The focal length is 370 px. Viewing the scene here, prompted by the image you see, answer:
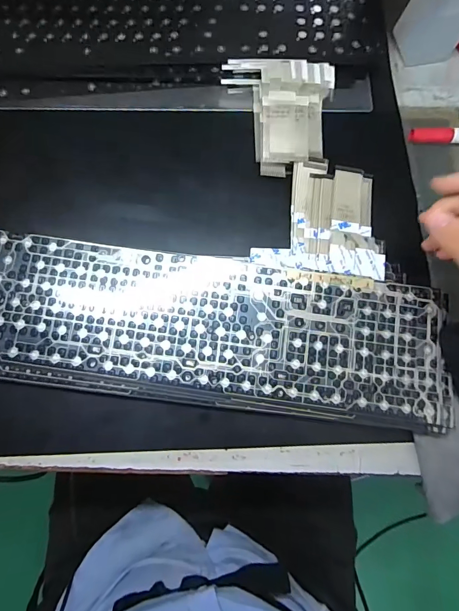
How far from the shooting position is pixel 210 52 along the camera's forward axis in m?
0.378

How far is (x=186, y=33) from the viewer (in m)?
0.386

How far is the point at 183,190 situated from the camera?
38.1 cm

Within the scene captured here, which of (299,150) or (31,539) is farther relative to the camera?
(31,539)

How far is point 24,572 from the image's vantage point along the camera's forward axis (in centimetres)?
50.1

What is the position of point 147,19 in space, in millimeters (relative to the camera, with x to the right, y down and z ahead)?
(-90, -312, 387)

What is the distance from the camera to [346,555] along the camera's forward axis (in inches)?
22.66

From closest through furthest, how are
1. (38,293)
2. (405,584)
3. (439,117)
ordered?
1. (38,293)
2. (439,117)
3. (405,584)

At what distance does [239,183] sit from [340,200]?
10.3cm

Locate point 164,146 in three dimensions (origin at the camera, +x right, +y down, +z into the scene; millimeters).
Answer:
(-68, -166, 377)

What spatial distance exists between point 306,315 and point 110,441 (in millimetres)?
208

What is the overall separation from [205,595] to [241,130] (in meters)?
0.461

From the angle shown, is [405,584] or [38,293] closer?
[38,293]

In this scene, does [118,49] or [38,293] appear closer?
[38,293]

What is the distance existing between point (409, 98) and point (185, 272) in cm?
33.2

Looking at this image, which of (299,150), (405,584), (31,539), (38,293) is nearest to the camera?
(38,293)

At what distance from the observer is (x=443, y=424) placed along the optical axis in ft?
1.118

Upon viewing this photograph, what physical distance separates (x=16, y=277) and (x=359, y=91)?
0.410 meters

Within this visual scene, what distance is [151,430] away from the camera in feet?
1.096

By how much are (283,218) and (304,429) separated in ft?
0.662

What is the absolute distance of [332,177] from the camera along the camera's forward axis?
374mm

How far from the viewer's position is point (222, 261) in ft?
1.156

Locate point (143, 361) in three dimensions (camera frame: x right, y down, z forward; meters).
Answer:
(-0.077, 0.050, 0.332)
